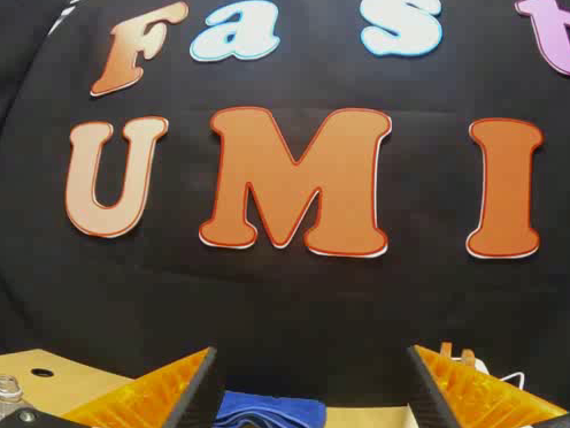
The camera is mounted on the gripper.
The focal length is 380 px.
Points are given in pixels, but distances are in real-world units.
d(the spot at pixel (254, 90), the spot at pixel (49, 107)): 0.639 m
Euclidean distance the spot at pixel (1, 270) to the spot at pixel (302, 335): 0.872 m
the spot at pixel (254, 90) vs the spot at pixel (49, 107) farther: the spot at pixel (49, 107)
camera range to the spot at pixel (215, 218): 0.716 m
